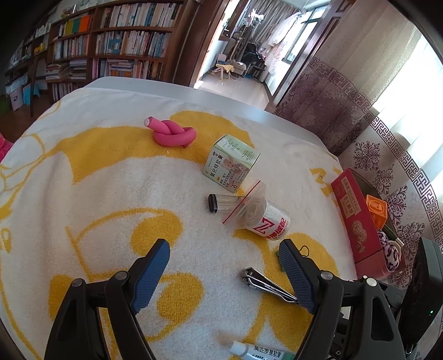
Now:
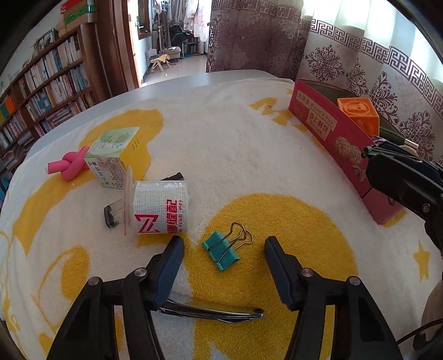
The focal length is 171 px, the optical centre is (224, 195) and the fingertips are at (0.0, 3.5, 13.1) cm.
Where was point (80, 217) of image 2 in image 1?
[175, 187]
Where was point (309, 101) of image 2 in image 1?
[349, 188]
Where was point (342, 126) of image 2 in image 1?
[362, 214]
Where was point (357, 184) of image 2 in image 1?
[356, 254]
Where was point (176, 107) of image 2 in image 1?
[261, 140]
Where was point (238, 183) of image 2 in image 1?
[298, 224]
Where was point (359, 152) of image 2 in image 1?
[365, 235]
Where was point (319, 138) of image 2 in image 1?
[343, 215]
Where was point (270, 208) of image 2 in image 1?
[310, 247]
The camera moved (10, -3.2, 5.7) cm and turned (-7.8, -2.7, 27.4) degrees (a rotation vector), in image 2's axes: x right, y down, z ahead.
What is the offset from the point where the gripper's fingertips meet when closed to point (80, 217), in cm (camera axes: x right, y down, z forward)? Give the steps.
In image 1: (175, 187)
Lens distortion: too large to triangulate
Estimated depth ≈ 13.0 cm
Right of the camera ≈ -15.0 cm
Down from the camera ≈ 2.3 cm
From the fingertips = (right, down, depth) - fingertips = (-15.0, 2.3, 13.0) - (0.0, 3.5, 13.1) = (-15.0, -1.2, -0.1) cm
Is that point where the fingertips would close? no
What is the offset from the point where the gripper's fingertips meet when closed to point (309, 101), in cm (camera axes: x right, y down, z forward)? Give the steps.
In image 1: (349, 188)
Lens distortion: too large to triangulate
Estimated depth ≈ 19.6 cm
Right of the camera ≈ 12.3 cm
Down from the camera ≈ -13.4 cm
From the fingertips = (right, down, depth) - fingertips = (12.3, -13.4, 19.6) - (0.0, 3.5, 13.1) = (12.3, -16.9, 6.5) cm
Is that point where the fingertips would close? no
